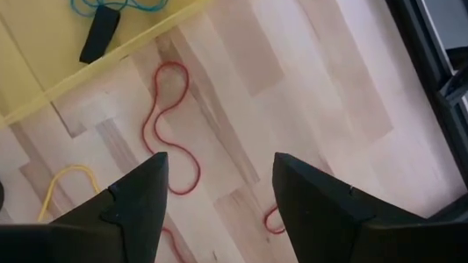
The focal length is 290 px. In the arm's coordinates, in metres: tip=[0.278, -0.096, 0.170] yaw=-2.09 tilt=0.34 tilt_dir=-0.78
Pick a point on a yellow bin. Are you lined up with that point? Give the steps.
Yellow bin: at (3, 31)
Spot straight below the gripper: (193, 132)
Offset right in the picture ≈ -0.176 m
Offset up in the picture ≈ 0.094 m
Picture right, in the arm's axes = (cos(yaw), sin(yaw)) = (cos(-2.09), sin(-2.09)) = (-0.496, -0.868)
Picture up, in the arm's axes = (-sin(yaw), cos(yaw)) = (0.868, -0.496)
Move = offset right · picture right + offset up · picture up = -0.176 · (-0.496, -0.868) + 0.094 · (0.868, -0.496) = (0.169, 0.106) m
Goal = tip + move = (0.278, -0.096) + (0.169, 0.106) = (0.447, 0.010) m
Length of the move = √(0.169² + 0.106²) = 0.199 m
Lined up (within 0.02 m)? 0.199 ≥ 0.02, so no
